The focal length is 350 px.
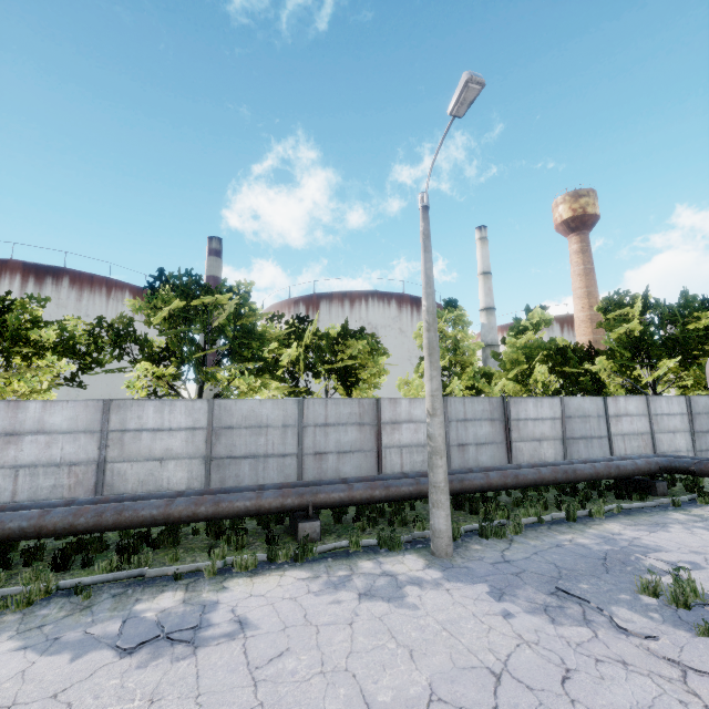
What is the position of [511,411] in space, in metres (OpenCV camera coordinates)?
(6.57, 2.39, 14.86)

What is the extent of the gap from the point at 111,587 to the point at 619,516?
13.2m

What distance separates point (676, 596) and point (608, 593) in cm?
93

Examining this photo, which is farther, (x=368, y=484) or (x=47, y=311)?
(x=47, y=311)

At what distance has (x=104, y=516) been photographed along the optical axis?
7.73 m

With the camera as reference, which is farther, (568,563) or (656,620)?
(568,563)

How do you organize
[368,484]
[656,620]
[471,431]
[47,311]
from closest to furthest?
[656,620]
[368,484]
[471,431]
[47,311]

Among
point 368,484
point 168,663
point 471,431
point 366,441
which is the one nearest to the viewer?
point 168,663

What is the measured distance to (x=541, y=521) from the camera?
33.2 ft

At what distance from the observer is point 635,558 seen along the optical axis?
748 cm

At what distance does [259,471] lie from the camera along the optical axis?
1162 cm

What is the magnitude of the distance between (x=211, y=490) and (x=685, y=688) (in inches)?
367

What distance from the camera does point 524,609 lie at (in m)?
5.83

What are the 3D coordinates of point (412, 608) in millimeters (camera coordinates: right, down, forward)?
(972, 4250, 5926)

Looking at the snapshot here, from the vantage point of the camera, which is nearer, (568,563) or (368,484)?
(568,563)

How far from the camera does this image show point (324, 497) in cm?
922

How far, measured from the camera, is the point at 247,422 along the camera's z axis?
460 inches

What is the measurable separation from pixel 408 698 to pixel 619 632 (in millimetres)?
3478

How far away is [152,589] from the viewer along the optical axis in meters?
6.71

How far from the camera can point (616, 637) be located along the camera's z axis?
5.09 m

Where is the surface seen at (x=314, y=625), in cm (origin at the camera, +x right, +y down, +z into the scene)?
(-63, 421, 551)

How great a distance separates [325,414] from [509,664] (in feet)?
28.4

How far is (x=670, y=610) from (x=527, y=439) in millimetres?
9553
